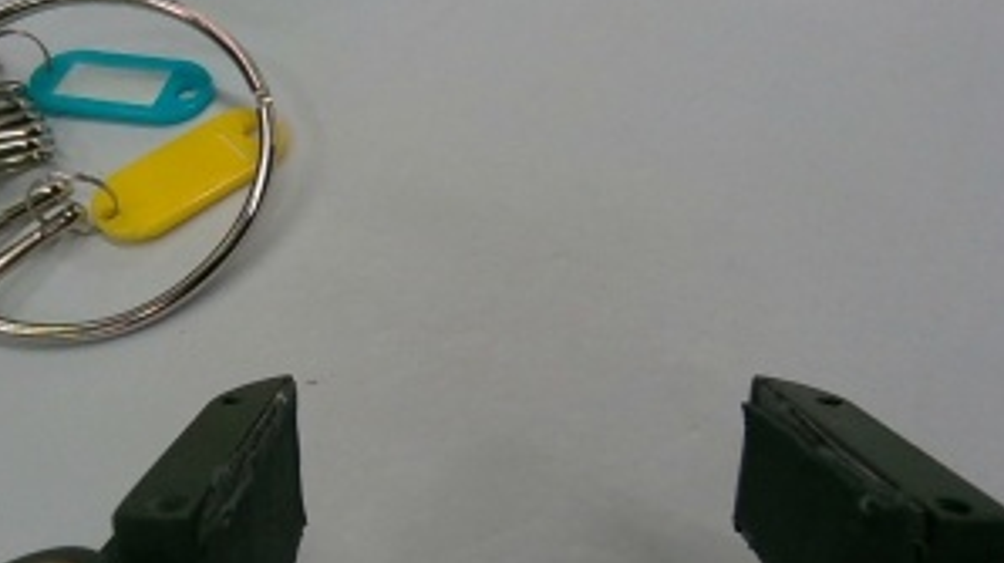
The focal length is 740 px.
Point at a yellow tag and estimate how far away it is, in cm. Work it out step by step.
Location: (197, 170)
Edge pixels: (97, 227), (258, 134)
Size in the image = √((258 - 97)² + (227 - 134)²) = 186 px
Actual size ≈ 4.2 cm
Distance from the camera = focal length × actual size / size in the image = 740 × 4.2 / 186 = 16.7 cm
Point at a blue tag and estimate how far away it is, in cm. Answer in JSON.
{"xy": [166, 85], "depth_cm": 18.3}
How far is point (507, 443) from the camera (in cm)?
13.3
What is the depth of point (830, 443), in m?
0.08
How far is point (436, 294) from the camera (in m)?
0.15
